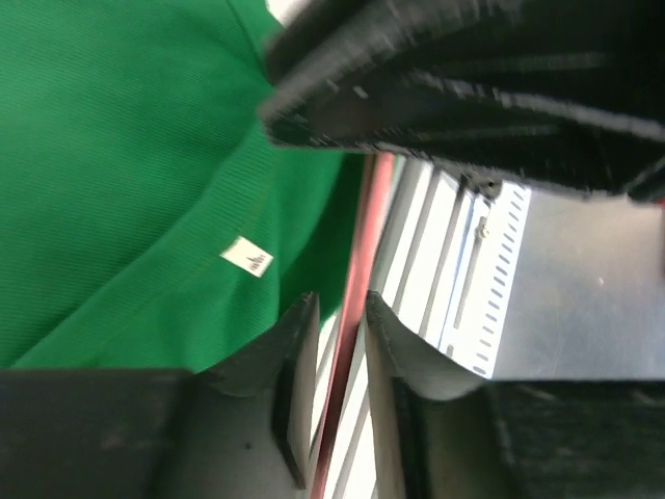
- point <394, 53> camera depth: 7 cm.
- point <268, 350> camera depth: 9 cm.
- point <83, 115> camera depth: 16 cm.
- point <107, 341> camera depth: 16 cm.
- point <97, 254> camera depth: 16 cm.
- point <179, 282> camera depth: 17 cm.
